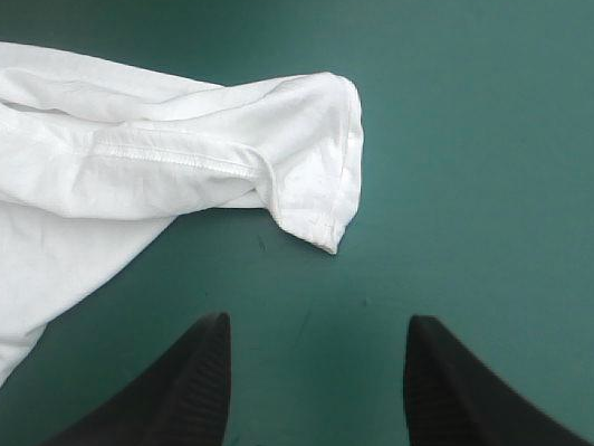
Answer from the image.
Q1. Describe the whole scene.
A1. A piece of white fabric, which looks like a garment, lies folded and rumpled on a plain dark green surface. It comes in from the left side of the view. Two dark gripper fingers reach in from the bottom edge.

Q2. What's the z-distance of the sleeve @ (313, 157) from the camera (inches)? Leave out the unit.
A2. 14.0

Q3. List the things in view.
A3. White cloth, dark green surface, two dark gripper fingers

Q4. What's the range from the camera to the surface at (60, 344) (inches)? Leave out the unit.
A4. 13.9

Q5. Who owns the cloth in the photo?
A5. I can't tell from the photo who owns it.

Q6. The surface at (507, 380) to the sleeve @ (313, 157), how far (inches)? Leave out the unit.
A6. 7.1

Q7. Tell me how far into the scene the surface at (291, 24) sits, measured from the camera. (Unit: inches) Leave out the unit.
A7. 14.9

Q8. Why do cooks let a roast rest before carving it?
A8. Resting helps the meat hold on to its juices when it is cut.

